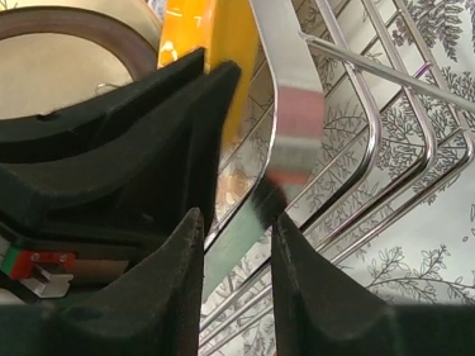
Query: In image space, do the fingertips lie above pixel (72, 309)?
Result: Yes.
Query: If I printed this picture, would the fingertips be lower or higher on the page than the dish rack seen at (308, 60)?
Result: The fingertips are lower in the picture.
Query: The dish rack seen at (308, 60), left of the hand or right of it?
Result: From the hand's current position, the dish rack is to the right.
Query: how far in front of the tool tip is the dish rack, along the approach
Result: Moving straight along its axis, the tool tip reaches the level of the dish rack after 0.015 m.
